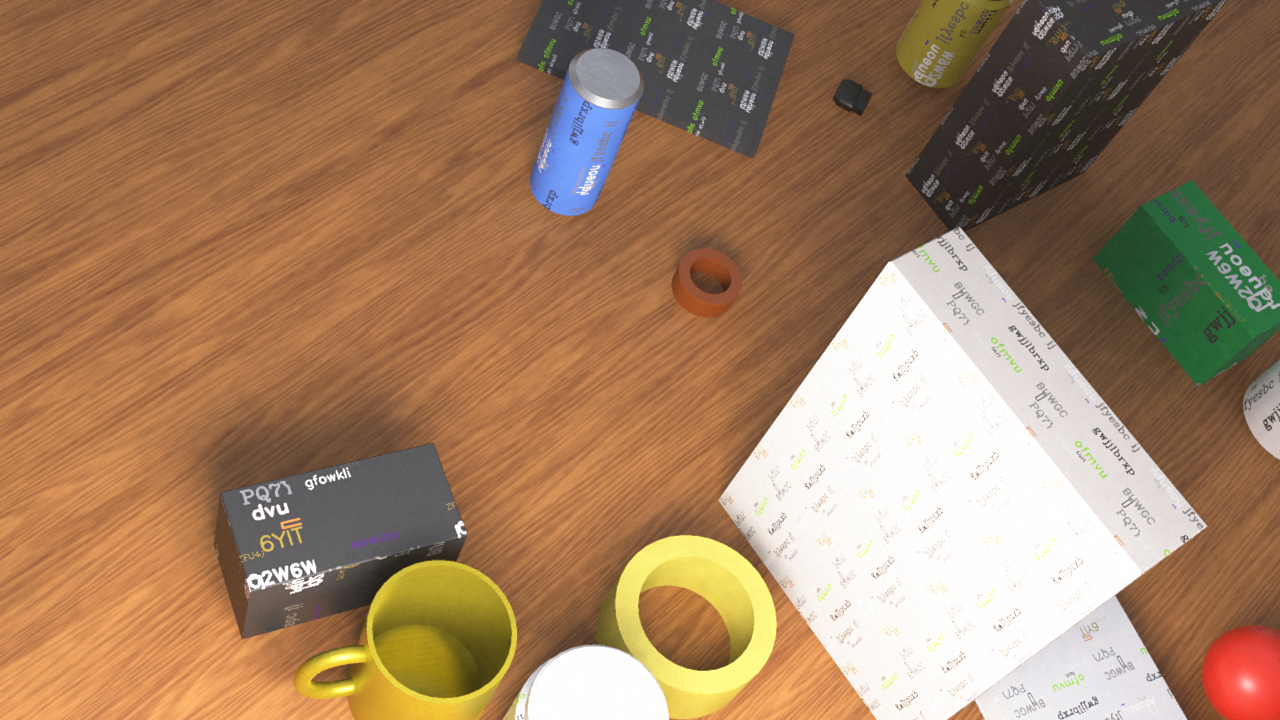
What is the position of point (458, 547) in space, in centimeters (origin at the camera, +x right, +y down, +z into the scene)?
(-10.9, 11.3, 96.6)

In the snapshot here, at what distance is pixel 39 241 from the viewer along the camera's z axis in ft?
3.481

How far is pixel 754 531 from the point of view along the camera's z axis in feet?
3.538

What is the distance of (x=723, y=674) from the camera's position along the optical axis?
3.226 feet

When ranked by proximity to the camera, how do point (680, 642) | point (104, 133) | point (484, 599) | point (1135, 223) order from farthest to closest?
point (1135, 223) > point (104, 133) > point (680, 642) > point (484, 599)

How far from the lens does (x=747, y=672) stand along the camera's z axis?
988 mm

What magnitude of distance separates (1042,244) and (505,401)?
0.485 metres

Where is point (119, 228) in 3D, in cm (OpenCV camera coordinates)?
(-35.1, -8.9, 108.2)

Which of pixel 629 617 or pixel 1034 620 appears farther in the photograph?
pixel 629 617

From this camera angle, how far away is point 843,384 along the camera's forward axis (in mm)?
933

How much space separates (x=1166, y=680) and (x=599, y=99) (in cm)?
56.5

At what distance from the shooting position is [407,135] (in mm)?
1188

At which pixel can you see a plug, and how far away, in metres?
[851,97], 1.317 metres

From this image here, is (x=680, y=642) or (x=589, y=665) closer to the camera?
(x=589, y=665)

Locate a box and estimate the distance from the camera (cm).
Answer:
(949,489), 89.2 cm

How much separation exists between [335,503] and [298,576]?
51 mm

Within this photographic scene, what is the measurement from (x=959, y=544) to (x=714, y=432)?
26.3 cm

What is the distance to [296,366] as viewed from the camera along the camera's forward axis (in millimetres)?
1066

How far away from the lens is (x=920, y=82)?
1354mm
